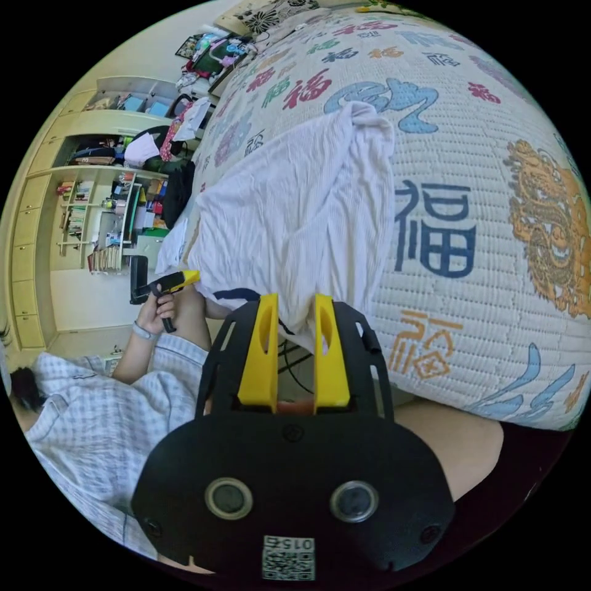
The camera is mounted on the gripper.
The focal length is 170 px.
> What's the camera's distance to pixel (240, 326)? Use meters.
0.090 m
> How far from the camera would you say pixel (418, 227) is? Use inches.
4.5 in
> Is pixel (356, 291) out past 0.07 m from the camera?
yes
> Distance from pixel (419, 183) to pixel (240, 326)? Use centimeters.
17.7 cm
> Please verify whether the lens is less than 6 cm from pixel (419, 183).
no
